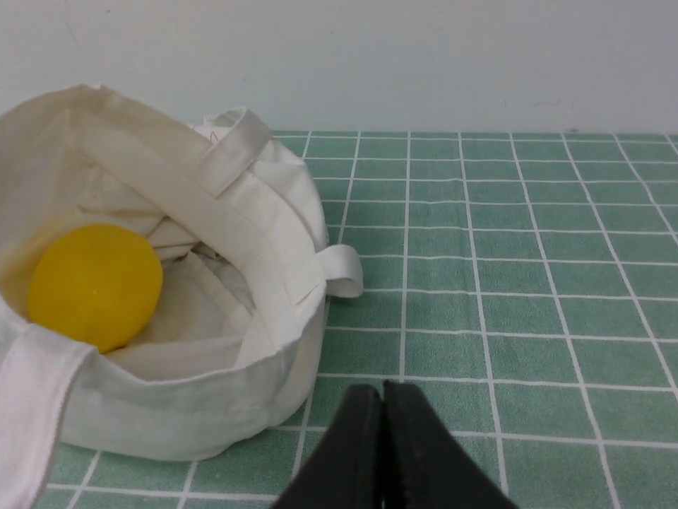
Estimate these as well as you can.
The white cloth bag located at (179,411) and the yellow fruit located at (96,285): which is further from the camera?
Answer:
the yellow fruit
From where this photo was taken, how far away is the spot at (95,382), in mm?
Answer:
242 mm
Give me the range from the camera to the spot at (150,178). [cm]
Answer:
40 cm
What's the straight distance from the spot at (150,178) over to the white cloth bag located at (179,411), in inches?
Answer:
7 in
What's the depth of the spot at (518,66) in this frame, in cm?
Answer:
58 cm
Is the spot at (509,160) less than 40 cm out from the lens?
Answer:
no
